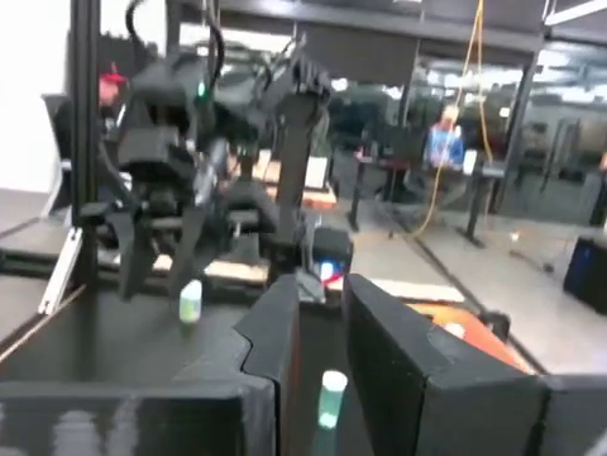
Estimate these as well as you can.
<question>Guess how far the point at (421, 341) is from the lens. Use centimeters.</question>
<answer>about 7.0 cm</answer>
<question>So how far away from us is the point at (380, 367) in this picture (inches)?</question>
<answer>about 3.1 in</answer>
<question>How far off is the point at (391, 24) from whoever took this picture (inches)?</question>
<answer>about 137.2 in</answer>
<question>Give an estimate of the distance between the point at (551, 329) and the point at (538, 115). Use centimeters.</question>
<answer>about 246.4 cm</answer>
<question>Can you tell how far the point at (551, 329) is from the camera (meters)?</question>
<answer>about 2.109 m</answer>
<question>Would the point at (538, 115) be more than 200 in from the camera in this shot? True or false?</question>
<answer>false</answer>
